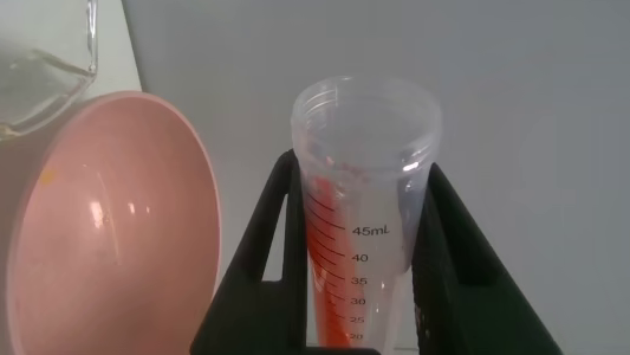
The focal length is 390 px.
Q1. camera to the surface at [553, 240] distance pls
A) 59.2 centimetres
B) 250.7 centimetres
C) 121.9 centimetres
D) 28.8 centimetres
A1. D

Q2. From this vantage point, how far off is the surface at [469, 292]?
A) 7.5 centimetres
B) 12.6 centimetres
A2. A

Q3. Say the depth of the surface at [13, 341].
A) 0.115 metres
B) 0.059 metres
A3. A

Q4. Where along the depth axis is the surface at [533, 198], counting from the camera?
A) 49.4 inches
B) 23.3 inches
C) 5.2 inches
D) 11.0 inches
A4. D

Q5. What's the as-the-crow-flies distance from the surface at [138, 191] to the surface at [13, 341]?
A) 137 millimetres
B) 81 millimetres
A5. A

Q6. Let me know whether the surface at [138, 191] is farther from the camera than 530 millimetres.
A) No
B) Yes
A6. A

